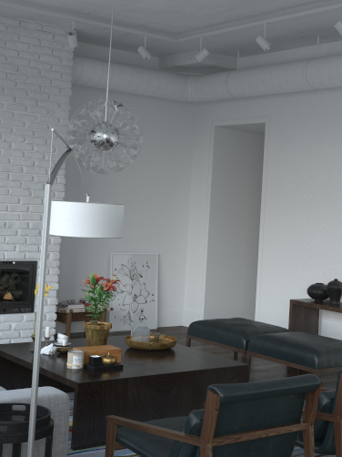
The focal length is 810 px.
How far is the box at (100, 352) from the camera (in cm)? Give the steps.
Endpoints: (72, 349), (121, 349)
Real span ≈ 33.0 cm
Span in pixels = 121 - 72 = 49 px
Depth = focal length × real span / span in pixels = 810 × 33.0 / 49 = 545.5 cm
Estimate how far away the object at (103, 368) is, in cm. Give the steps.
Endpoints: (84, 368), (123, 367)
Real span ≈ 24.8 cm
Span in pixels = √((123 - 84)² + (368 - 367)²) = 39 px
Depth = focal length × real span / span in pixels = 810 × 24.8 / 39 = 515.1 cm
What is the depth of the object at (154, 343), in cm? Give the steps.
Endpoints: (126, 343), (177, 341)
Real span ≈ 38.2 cm
Span in pixels = √((177 - 126)² + (343 - 341)²) = 51 px
Depth = focal length × real span / span in pixels = 810 × 38.2 / 51 = 606.7 cm
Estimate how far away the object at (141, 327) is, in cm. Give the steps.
Endpoints: (143, 312), (139, 342)
Real span ≈ 22.5 cm
Span in pixels = √((143 - 139)² + (342 - 312)²) = 30 px
Depth = focal length × real span / span in pixels = 810 × 22.5 / 30 = 607.5 cm
